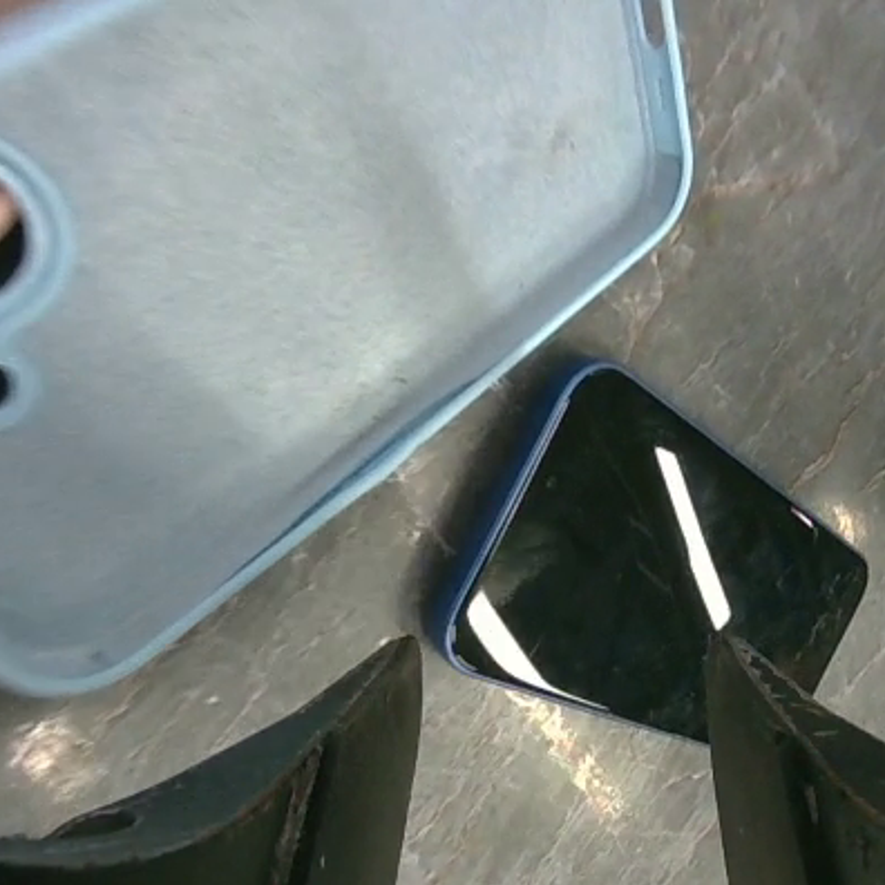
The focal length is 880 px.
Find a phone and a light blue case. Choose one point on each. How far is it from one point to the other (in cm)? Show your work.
Phone: at (631, 541), depth ≈ 19.7 cm
Light blue case: at (313, 213), depth ≈ 14.2 cm
Offset in the image plane ≈ 7.7 cm
Depth offset = 19.7 - 14.2 = 5.5 cm
Straight-line distance = √(offset in the image plane² + depth offset²) = √(7.7² + 5.5²) = 9.5 cm
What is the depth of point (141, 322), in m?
0.131
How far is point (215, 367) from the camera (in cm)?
14.0
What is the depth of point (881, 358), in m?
0.256
